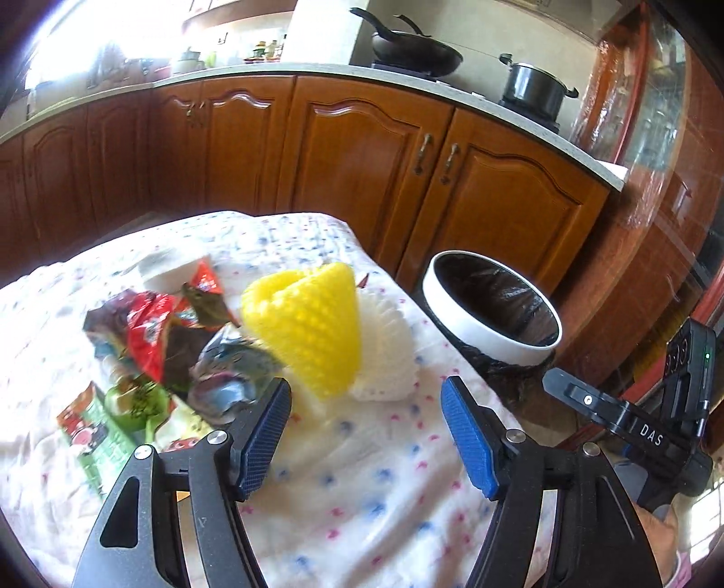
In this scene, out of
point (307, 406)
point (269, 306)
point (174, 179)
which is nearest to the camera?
point (269, 306)

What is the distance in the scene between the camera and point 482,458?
6.8 centimetres

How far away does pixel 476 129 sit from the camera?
0.529m

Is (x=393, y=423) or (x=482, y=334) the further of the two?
(x=482, y=334)

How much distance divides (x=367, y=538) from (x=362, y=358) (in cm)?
12.3

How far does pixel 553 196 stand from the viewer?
0.543 m

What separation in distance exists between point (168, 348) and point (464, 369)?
247 mm

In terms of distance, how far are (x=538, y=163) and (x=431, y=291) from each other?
519 mm

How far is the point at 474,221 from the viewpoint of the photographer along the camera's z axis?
0.671 metres

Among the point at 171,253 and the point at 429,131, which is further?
the point at 429,131

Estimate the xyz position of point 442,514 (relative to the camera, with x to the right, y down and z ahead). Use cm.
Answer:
(5.2, 13.9, 14.7)

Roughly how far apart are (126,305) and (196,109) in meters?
1.067

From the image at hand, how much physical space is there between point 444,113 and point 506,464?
28.05 inches

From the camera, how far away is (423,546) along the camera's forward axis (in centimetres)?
12.7

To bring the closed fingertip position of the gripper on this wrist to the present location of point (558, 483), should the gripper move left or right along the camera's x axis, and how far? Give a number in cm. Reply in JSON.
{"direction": "right", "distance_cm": 5.8}

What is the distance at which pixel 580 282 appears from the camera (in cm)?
65.5

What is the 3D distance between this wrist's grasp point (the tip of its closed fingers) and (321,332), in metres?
0.035

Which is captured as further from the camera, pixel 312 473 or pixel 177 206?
pixel 177 206

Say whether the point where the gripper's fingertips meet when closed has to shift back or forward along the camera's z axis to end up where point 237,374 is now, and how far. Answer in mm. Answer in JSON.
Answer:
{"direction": "forward", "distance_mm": 23}

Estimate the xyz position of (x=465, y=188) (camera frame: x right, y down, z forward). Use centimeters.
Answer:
(25.2, -30.7, 63.1)

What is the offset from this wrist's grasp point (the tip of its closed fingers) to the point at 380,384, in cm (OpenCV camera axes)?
(1.1, 1.8, 6.4)

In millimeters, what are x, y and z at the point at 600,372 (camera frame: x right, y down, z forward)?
(715, 192, 613)

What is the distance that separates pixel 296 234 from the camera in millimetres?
369

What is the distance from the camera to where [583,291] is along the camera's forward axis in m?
0.625

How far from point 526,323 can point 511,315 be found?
1.19 inches

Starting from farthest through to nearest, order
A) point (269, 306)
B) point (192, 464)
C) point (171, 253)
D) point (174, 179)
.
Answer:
point (174, 179) > point (171, 253) > point (269, 306) > point (192, 464)

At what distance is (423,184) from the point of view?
0.664 meters
